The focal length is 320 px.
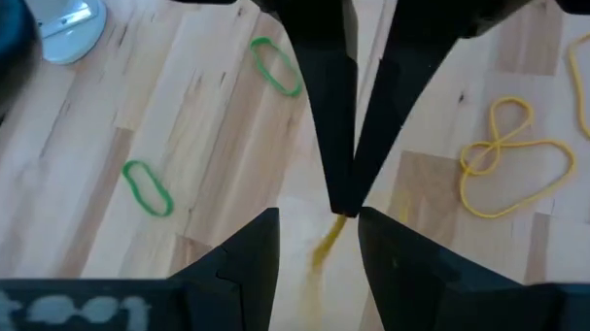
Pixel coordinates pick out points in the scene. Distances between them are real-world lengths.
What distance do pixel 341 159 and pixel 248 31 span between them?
266 mm

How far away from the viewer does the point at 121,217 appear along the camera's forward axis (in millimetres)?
305

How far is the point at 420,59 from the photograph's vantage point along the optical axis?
0.277 ft

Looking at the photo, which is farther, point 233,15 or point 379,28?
point 233,15

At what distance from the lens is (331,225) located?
24.3 cm

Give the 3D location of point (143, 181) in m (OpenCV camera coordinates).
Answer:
(-0.150, 0.015, 0.309)

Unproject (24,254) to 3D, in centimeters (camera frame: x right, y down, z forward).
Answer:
(-28.9, 9.6, 33.1)

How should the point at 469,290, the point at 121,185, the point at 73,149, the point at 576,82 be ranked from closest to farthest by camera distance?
the point at 469,290
the point at 576,82
the point at 121,185
the point at 73,149

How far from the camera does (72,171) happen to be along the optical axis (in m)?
0.343

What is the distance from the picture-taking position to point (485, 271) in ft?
0.210

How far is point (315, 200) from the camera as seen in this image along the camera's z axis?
252 mm

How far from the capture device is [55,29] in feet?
1.296

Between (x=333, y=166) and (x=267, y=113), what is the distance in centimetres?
19.6

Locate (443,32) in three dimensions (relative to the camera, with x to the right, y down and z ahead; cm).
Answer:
(3.7, -3.3, 7.8)

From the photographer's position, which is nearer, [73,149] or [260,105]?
[260,105]

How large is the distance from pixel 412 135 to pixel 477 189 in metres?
0.060

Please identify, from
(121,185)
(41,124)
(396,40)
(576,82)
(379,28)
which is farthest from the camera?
(41,124)

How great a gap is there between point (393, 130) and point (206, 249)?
0.222 meters

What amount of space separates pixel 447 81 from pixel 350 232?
0.141 metres

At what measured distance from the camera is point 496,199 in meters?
0.215

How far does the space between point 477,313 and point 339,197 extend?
0.191 feet

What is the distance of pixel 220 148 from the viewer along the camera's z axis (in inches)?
11.54
